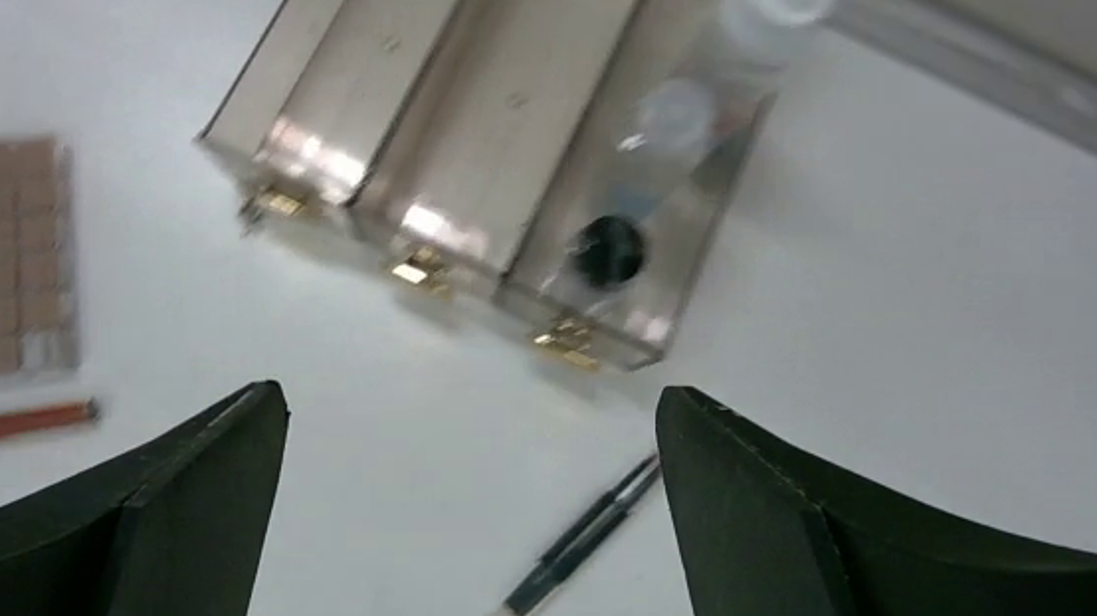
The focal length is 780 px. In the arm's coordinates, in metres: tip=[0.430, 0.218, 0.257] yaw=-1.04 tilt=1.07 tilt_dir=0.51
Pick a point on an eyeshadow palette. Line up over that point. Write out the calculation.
Eyeshadow palette: at (22, 294)
Going straight down, the gripper lands at: (457, 437)
Error right in the image: about -0.225 m
Error up in the image: about 0.074 m
Image right, in the arm's axes = (cos(yaw), sin(yaw)) = (cos(-1.04), sin(-1.04)) = (0.506, -0.862)
Image up, in the arm's axes = (-sin(yaw), cos(yaw)) = (0.862, 0.506)
Move = error right * image right + error up * image up = -0.225 * (0.506, -0.862) + 0.074 * (0.862, 0.506) = (-0.050, 0.231) m
Target = tip + move = (0.430, 0.218) + (-0.050, 0.231) = (0.380, 0.449) m
Distance to move = sqrt((-0.050)^2 + 0.231^2) = 0.236 m
Lined up before moving (within 0.02 m)? 0.236 >= 0.02, so no
